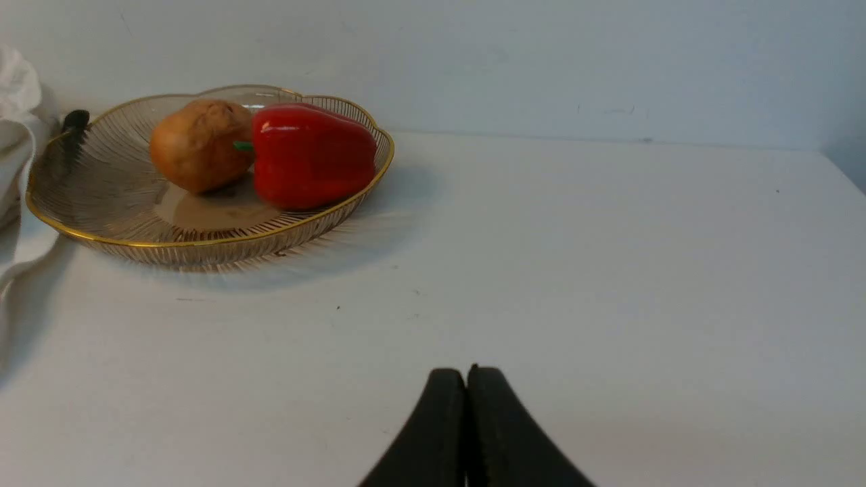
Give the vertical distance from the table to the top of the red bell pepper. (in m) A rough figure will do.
0.07

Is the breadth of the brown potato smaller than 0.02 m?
no

